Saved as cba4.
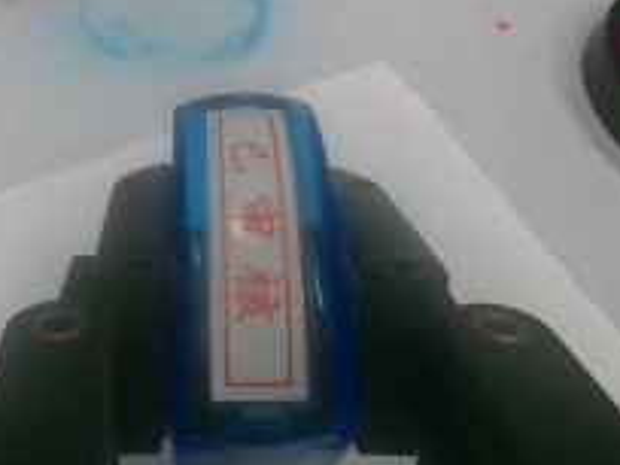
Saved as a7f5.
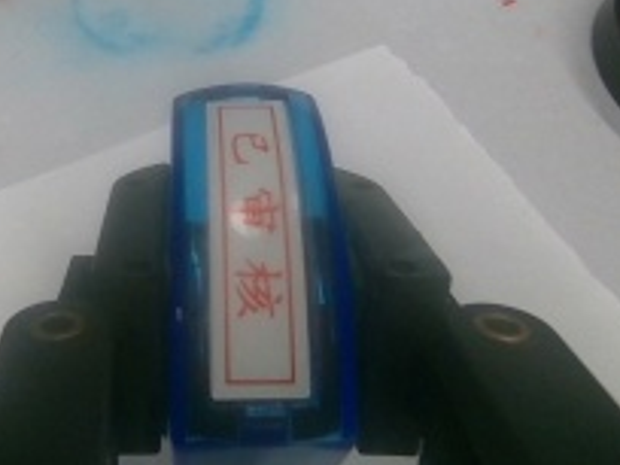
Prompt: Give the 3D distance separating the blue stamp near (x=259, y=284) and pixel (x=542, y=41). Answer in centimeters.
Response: It's about 11.7 cm.

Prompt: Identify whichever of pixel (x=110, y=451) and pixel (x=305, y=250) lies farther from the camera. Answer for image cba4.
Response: The farther one is pixel (x=305, y=250).

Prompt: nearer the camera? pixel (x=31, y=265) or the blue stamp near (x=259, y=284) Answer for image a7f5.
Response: That would be the blue stamp near (x=259, y=284).

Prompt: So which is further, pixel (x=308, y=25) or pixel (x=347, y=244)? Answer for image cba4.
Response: Pixel (x=308, y=25) is further.

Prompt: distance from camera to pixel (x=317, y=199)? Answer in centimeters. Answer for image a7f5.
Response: 9.2 cm.

